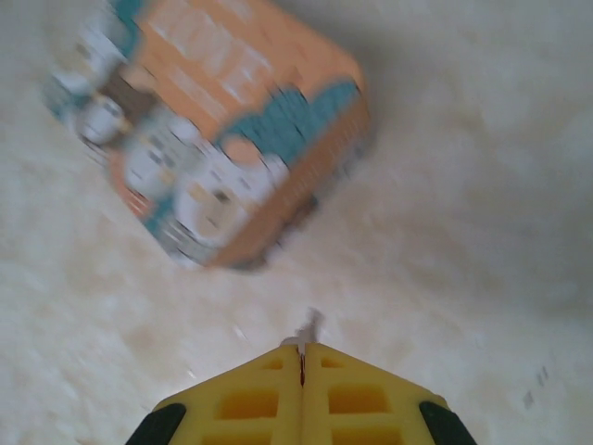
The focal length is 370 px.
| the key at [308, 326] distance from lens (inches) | 8.7 |
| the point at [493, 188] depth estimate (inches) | 8.1 |
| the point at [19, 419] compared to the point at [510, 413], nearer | point at [510, 413] |
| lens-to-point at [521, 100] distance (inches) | 8.3 |
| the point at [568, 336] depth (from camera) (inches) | 7.1 |
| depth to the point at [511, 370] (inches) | 7.3 |
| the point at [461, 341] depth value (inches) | 7.7 |
